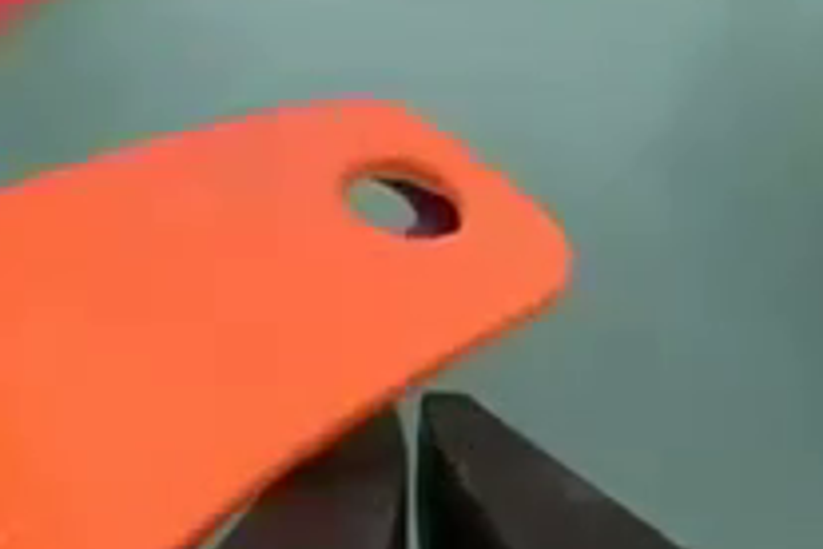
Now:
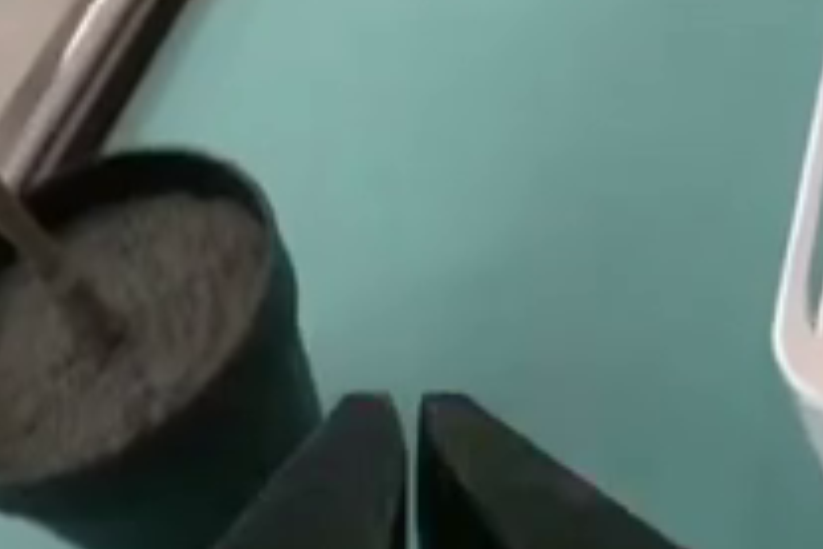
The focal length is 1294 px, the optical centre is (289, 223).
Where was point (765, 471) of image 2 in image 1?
[744, 49]
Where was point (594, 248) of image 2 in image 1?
out of view
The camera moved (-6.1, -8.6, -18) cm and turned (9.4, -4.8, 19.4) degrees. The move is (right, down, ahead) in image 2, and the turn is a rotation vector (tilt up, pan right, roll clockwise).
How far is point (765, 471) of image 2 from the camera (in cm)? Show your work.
In image 1: (744, 49)
Lens distortion: small
Corrected for the turn = (744, 49) rotated by (-9.4, 4.8, -19.4) degrees = (808, 95)
Shift in y = 95 − 471 = -376 px
Pixels from centre = 95 − 223 = -128 px
Depth = (focal length × move down − pixels from centre × move ahead) ÷ shift = (1294 × (-8.6) − (-128) × (-18)) ÷ (-376) = (-11128.4 − 2304) ÷ (-376) = -13432.4 ÷ (-376) = 35.7 cm
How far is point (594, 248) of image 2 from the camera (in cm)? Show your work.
In image 1: out of view, so can't triangulate
Depth ≈ 43.0 cm
